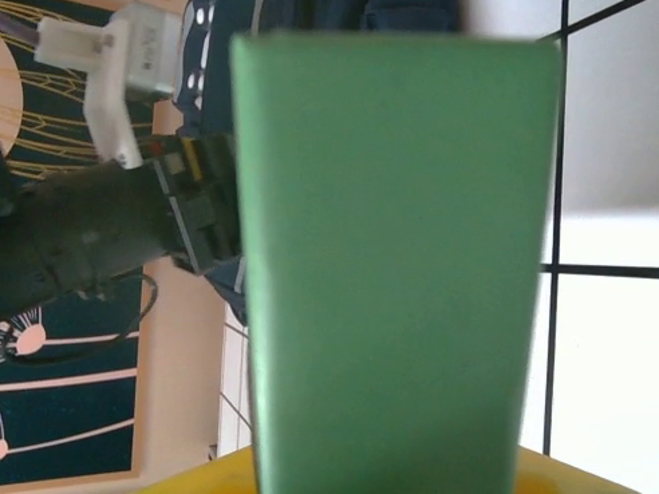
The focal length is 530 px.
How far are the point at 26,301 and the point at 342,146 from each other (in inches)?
9.56

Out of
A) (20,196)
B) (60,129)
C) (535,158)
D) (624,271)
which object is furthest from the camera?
(60,129)

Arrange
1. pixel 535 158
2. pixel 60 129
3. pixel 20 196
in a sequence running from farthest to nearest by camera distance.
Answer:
pixel 60 129, pixel 20 196, pixel 535 158

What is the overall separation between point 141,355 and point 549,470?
2.557 ft

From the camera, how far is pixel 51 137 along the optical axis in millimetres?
739

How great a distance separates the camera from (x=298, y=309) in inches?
1.95

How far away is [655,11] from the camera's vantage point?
0.586 feet

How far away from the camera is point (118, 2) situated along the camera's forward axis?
0.768 m

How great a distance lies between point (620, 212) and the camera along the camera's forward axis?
18.7 cm

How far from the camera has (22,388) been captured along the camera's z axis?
72.1 cm

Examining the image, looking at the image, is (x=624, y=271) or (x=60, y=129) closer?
(x=624, y=271)

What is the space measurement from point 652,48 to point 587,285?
88 millimetres

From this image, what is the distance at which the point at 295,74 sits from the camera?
0.147 ft

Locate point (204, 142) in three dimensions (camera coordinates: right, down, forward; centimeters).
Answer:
(-6.3, -5.2, 27.1)

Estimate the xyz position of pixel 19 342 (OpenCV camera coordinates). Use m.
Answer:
(-0.409, 0.126, 0.720)

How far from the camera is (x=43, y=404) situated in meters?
0.731

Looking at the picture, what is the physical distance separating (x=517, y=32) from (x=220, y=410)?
68.8cm

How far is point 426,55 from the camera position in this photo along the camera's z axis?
0.044m

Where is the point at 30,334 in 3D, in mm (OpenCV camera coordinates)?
(-397, 116, 725)

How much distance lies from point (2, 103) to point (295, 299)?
81.2cm

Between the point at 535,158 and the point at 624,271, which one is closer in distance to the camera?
the point at 535,158

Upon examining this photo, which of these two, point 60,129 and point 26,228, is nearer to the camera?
point 26,228

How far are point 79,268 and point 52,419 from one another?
59.2 centimetres
